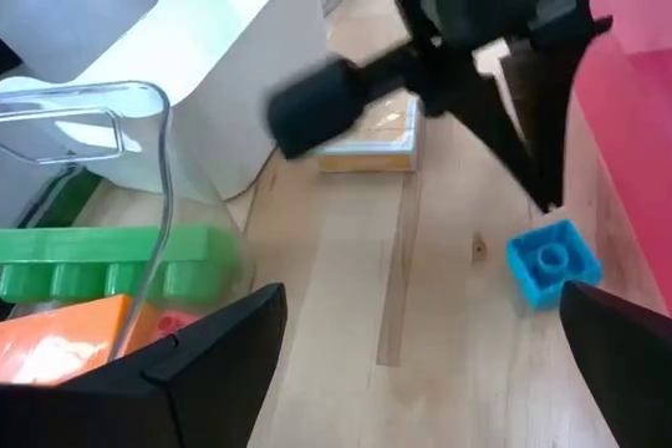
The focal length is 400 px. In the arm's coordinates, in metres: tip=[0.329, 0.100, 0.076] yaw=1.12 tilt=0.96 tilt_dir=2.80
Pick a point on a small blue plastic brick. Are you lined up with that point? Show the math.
Small blue plastic brick: pixel (550, 255)
Going straight down, the gripper lands at: (443, 383)
Error right in the image ~ 0.055 m
Error up in the image ~ 0.050 m
Image right, in the arm's axes = (cos(yaw), sin(yaw)) = (cos(1.12), sin(1.12)) = (0.436, 0.900)
Image up, in the arm's axes = (-sin(yaw), cos(yaw)) = (-0.900, 0.436)
Move = error right * image right + error up * image up = 0.055 * (0.436, 0.900) + 0.050 * (-0.900, 0.436) = (-0.021, 0.071) m
Target = tip + move = (0.329, 0.100) + (-0.021, 0.071) = (0.308, 0.171) m
Distance to move = sqrt((-0.021)**2 + 0.071**2) = 0.074 m
Lined up (within 0.02 m)? 0.074 >= 0.02, so no
